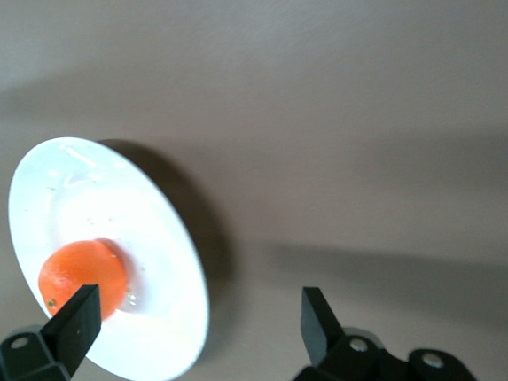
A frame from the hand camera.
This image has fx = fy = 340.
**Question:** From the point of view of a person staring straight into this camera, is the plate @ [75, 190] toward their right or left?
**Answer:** Right

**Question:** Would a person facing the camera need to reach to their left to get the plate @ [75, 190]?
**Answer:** No

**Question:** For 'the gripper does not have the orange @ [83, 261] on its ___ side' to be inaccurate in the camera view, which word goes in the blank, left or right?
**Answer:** Left

